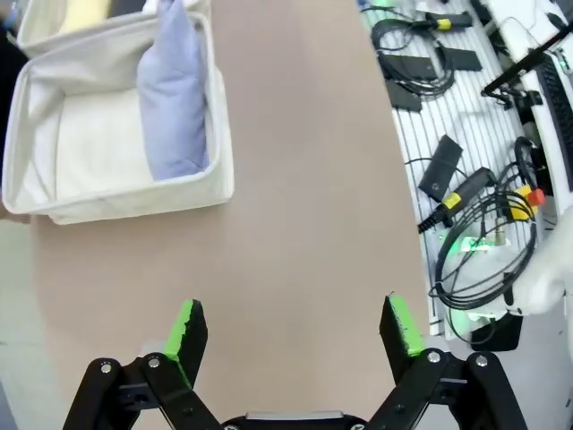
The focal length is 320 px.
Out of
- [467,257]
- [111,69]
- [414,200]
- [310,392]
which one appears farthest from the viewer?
[414,200]

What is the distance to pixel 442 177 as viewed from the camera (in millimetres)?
637

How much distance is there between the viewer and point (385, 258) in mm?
460

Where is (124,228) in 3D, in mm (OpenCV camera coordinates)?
(-222, 14, 412)

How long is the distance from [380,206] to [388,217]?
0.019 meters

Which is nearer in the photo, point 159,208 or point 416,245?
point 159,208

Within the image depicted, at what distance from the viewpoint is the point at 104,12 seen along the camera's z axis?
377 millimetres

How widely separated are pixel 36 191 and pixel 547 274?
2.432 feet

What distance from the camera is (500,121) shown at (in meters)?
0.708

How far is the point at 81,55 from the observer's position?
0.330 m

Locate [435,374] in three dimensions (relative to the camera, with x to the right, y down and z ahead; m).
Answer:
(0.047, 0.049, 0.087)

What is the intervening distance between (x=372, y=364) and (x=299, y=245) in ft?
0.689

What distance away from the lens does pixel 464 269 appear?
0.568 m

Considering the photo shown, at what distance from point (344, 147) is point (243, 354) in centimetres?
33.1

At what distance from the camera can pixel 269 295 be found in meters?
0.430

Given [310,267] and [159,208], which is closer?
[159,208]

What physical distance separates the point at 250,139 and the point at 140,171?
16.3cm

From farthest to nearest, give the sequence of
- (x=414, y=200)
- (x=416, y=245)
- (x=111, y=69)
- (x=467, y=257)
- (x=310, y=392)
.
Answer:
(x=414, y=200) → (x=467, y=257) → (x=416, y=245) → (x=310, y=392) → (x=111, y=69)

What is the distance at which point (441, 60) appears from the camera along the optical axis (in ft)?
2.275

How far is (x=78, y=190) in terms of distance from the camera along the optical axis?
1.312ft

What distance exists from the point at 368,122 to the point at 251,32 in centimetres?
24.5

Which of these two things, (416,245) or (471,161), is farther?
(471,161)

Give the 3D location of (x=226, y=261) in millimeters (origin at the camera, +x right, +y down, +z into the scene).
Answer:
(-78, 56, 428)
